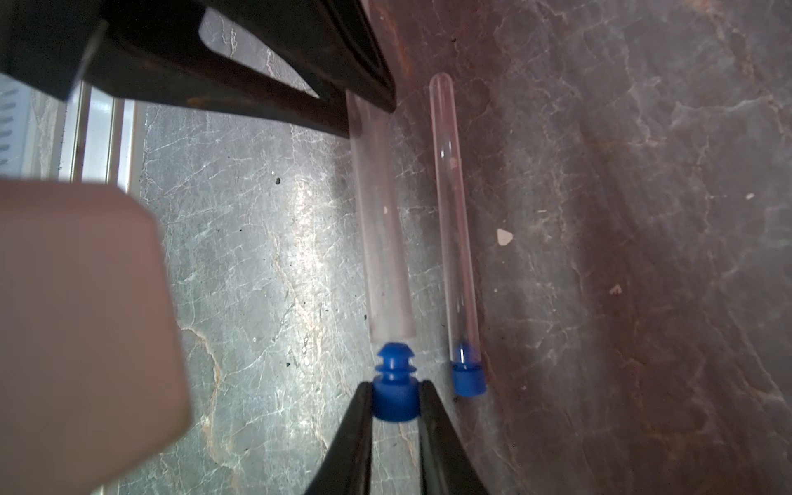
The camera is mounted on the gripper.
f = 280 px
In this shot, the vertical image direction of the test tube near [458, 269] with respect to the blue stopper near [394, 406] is up.
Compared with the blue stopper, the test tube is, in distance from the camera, farther.
